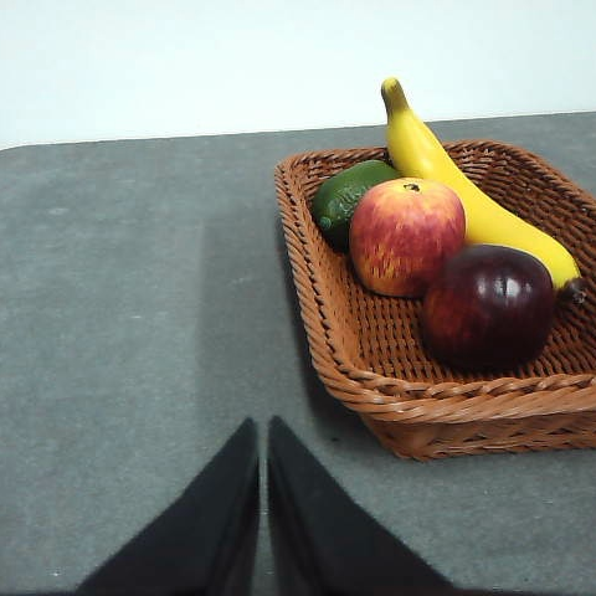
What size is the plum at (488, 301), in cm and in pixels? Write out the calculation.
Actual span ≈ 6.4 cm
Endpoints: (475, 371), (500, 246)
Span in the image = √((500 - 475)² + (371 - 246)²) = 127 px
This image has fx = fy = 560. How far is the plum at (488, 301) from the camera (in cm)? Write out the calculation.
Depth = focal length × actual span / span in the image = 560 × 6.4 / 127 = 28.2 cm
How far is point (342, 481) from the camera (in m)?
0.25
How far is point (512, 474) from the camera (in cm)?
25.4
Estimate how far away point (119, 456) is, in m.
0.27
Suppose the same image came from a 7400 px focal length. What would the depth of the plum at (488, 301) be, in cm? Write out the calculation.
Depth = focal length × actual span / span in the image = 7400 × 6.4 / 127 = 372.9 cm
